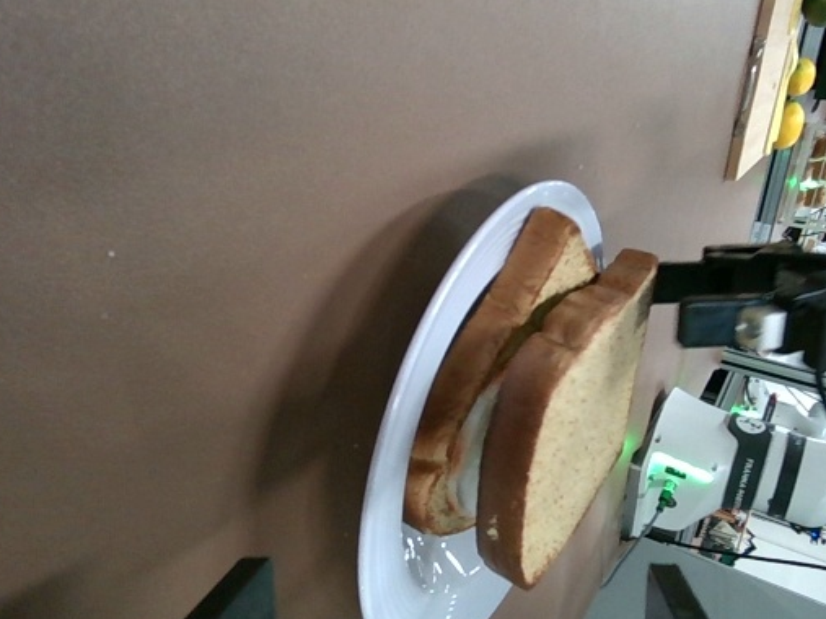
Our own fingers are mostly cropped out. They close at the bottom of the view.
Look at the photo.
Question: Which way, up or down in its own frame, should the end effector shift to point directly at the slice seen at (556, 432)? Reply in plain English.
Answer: For pointing at the slice seen at (556, 432), the required vertical shift in gripper coordinates is up.

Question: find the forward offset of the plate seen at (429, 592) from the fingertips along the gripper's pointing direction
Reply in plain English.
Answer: The plate seen at (429, 592) lies ahead of the gripper tips, along the gripper axis, by 0.105 m.

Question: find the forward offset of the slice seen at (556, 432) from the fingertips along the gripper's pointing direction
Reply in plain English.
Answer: The slice seen at (556, 432) lies ahead of the gripper tips, along the gripper axis, by 0.073 m.

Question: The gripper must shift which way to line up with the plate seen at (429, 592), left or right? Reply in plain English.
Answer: In this image, the plate seen at (429, 592) sits on the gripper's left.

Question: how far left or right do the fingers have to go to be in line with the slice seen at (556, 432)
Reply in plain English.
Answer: To be in line with the slice seen at (556, 432), the fingertips should slide 0.030 m right.

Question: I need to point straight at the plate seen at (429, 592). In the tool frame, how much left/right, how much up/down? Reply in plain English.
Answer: In the gripper's own frame, pointing the fingers straight at the plate seen at (429, 592) calls for a shift of 0.021 m left and 0.048 m down.

